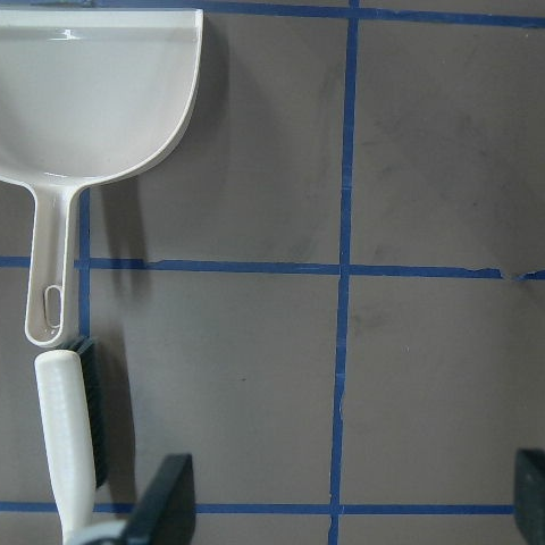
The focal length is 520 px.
Q1. Along its longest axis, how long is the handle at (51,320)? Use a full sentence.
A1. The span of the handle at (51,320) along its longest direction is 5.2 in.

Q2. How far back from the lens is the handle at (51,320)? Use a full sentence.
A2. Looking through the camera, the handle at (51,320) is about 17.6 in away.

